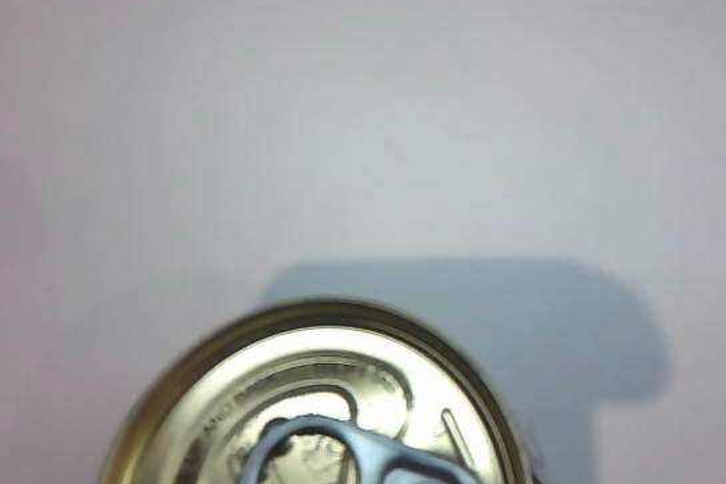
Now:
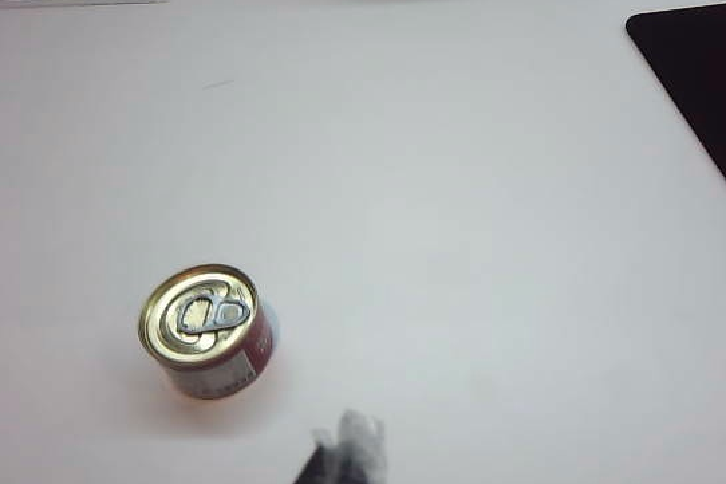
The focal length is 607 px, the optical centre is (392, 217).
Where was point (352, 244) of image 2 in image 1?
[716, 249]
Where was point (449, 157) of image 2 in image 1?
out of view
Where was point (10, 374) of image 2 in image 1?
out of view
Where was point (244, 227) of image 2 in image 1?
[410, 143]
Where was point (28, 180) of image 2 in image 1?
out of view
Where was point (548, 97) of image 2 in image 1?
out of view
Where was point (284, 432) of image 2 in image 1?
out of view
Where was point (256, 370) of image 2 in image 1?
out of view
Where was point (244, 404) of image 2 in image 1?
out of view
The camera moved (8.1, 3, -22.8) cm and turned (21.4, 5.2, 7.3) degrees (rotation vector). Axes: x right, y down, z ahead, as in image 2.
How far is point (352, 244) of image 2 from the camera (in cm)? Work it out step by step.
In image 1: (716, 249)
Lens distortion: small
Corrected for the turn = (716, 249) rotated by (-21.4, -5.2, -7.3) degrees = (687, 443)
Shift in x = 687 - 352 = 335 px
Pixels from centre = 687 - 392 = 295 px
Depth = (focal length * move right - pixels from centre * move ahead) / shift = (607 * 8.1 - 295 * (-22.8)) / 335 = (4916.7 - (-6726)) / 335 = 11642.7 / 335 = 34.8 cm
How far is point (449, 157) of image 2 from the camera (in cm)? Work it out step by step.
In image 1: out of view, so can't triangulate
Depth: about 39.1 cm
